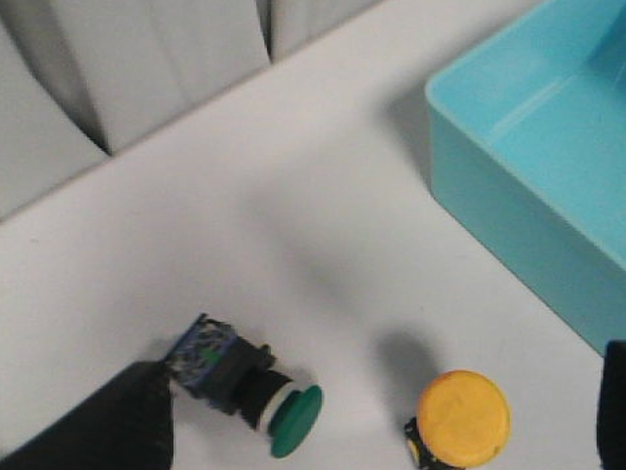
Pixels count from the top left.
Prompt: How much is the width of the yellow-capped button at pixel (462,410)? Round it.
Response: About 4 cm.

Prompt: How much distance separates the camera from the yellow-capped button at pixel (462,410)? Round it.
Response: About 27 cm.

